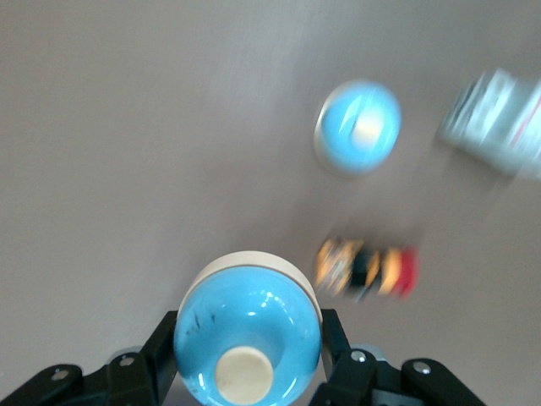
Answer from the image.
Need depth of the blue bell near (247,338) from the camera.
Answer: 12 centimetres.
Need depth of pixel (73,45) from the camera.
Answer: 25 centimetres.
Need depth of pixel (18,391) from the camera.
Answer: 10 centimetres.
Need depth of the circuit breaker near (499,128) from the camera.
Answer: 22 centimetres.
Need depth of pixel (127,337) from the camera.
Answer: 31 centimetres.
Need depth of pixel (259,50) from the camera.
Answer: 26 centimetres.
